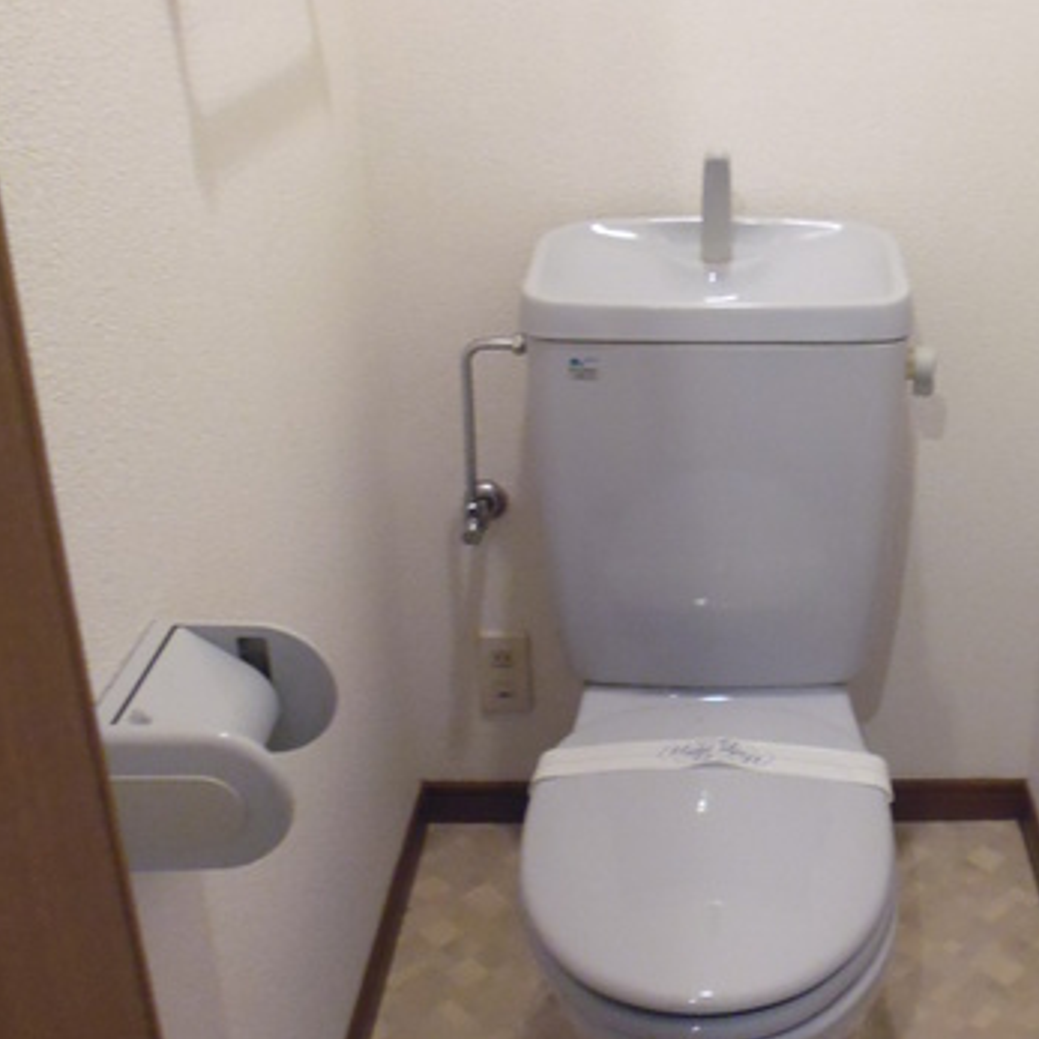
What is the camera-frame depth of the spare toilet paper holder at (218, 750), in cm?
102.7
